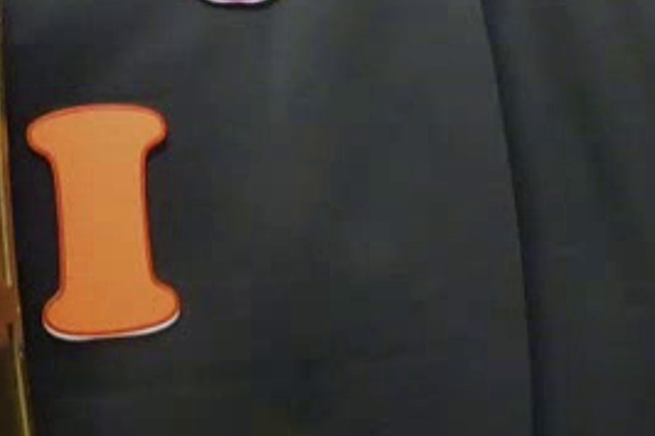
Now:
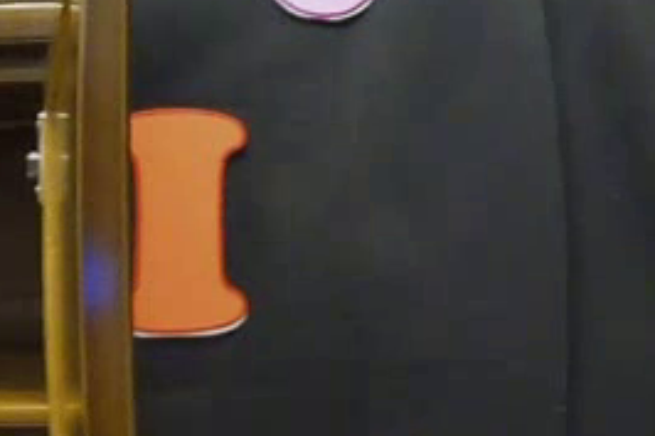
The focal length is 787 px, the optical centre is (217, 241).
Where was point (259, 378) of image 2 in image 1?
[196, 375]
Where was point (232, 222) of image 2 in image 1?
[157, 217]
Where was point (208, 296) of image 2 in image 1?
[136, 295]
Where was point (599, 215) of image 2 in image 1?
[548, 184]
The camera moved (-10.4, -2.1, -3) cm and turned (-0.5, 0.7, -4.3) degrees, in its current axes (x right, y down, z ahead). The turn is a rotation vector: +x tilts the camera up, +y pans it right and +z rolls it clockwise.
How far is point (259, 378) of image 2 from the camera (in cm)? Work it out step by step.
Match in image 1: (196, 375)
Lens distortion: too large to triangulate
Estimated depth ≈ 101.7 cm
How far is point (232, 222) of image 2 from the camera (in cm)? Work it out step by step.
Match in image 1: (157, 217)
Lens distortion: small
Corrected for the turn = (157, 217) rotated by (0.5, -0.7, 4.3) degrees = (150, 205)
Disparity in x = 150 - 232 = -82 px
Pixels from centre = 150 - 217 = -67 px
Depth = (focal length · move right - pixels from centre · move ahead) / disparity = (787 · (-10.4) - (-67) · (-3)) / (-82) = (-8184.8 - 201) / (-82) = -8385.8 / (-82) = 102.3 cm
